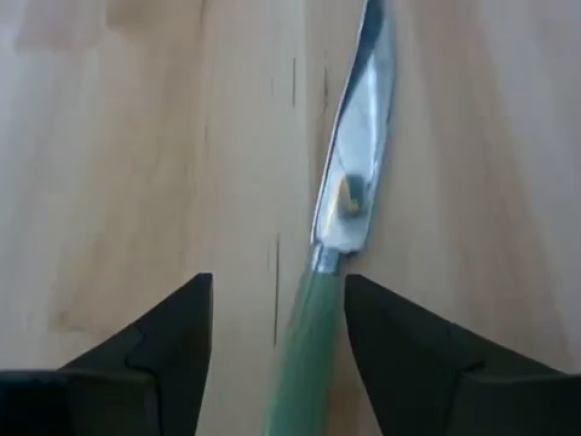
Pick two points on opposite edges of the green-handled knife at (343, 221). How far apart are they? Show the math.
Real size ≈ 1.8 cm
Endpoints: (314, 215), (368, 227)
Size in the image = √((368 - 314)² + (227 - 215)²) = 55 px
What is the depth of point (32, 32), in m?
0.18
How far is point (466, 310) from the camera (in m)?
0.12
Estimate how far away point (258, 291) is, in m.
0.13
